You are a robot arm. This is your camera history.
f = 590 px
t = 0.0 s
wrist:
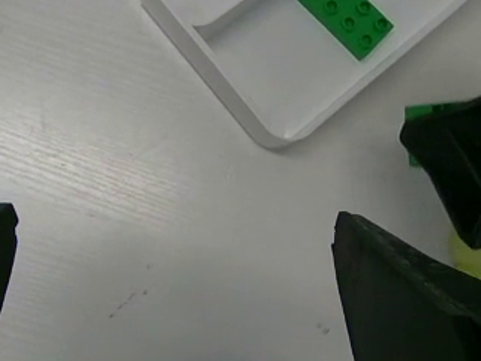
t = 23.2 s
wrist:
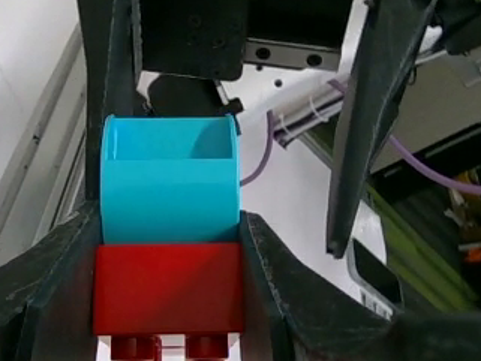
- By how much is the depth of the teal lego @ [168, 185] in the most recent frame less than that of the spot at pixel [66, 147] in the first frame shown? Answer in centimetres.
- 22.9 cm
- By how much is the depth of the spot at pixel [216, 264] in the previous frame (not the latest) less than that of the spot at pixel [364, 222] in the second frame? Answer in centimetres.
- 68.0 cm
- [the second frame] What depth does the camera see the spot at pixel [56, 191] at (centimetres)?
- around 53.5 cm
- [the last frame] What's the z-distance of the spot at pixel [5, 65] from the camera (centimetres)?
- around 54.3 cm
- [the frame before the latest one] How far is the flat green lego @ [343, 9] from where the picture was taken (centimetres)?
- around 39.2 cm
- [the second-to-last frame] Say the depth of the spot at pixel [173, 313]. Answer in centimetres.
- around 36.8 cm
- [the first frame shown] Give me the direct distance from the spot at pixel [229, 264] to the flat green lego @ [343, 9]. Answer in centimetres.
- around 18.3 cm
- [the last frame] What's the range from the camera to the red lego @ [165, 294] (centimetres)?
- around 12.4 cm
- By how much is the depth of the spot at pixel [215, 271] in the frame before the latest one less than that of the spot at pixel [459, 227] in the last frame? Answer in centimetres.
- 463.4 cm
